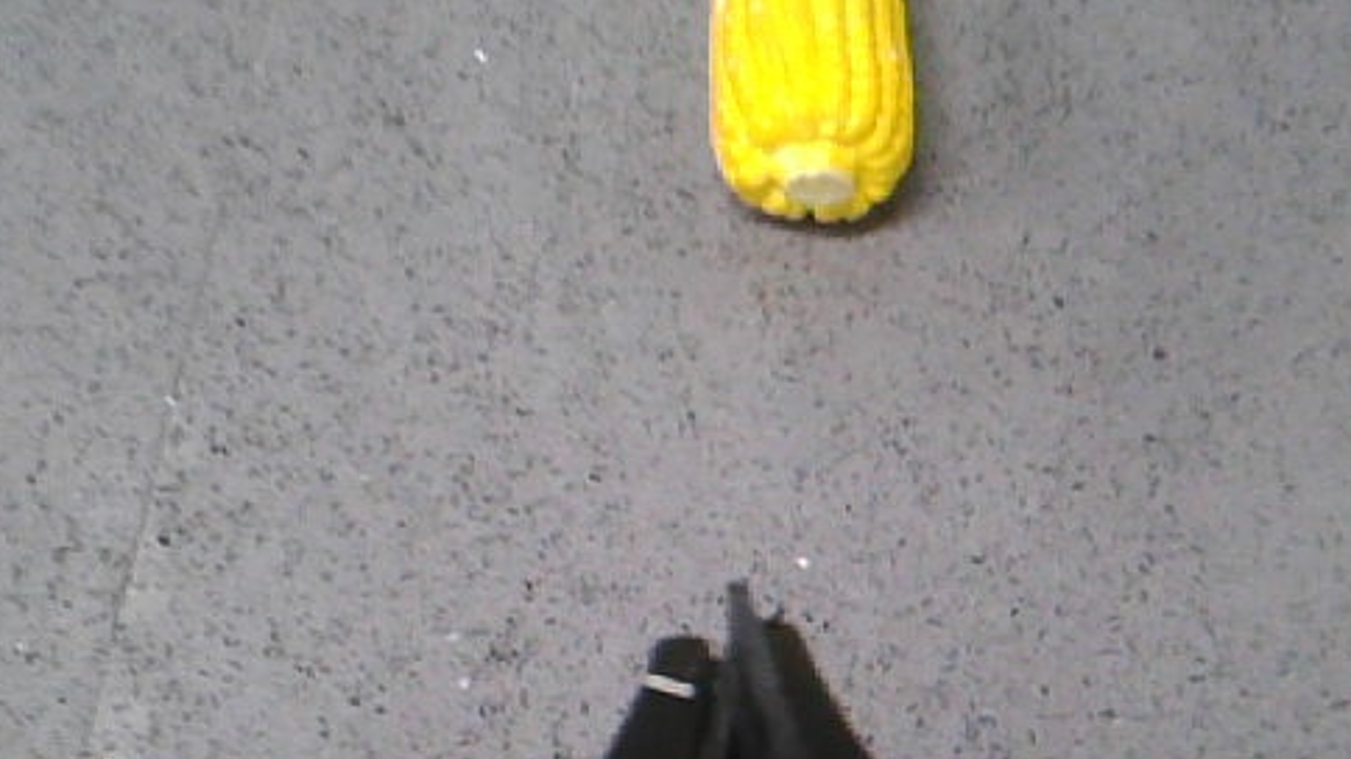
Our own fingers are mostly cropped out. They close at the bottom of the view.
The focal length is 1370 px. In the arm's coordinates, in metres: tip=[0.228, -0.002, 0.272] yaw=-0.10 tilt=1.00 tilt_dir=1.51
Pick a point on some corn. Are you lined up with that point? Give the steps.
Corn: at (813, 87)
Going straight down, the gripper lands: below the image
Error right in the image ≈ 0.015 m
Error up in the image ≈ 0.203 m
Image right, in the arm's axes = (cos(yaw), sin(yaw)) = (cos(-0.10), sin(-0.10)) = (0.995, -0.100)
Image up, in the arm's axes = (-sin(yaw), cos(yaw)) = (0.100, 0.995)
Move = error right × image right + error up × image up = 0.015 × (0.995, -0.100) + 0.203 × (0.100, 0.995) = (0.035, 0.200) m
New position = tip + move = (0.228, -0.002) + (0.035, 0.200) = (0.263, 0.198) m
Distance to move = √(0.035² + 0.200²) = 0.203 m
Lined up (within 0.02 m)? 0.203 ≥ 0.02, so no
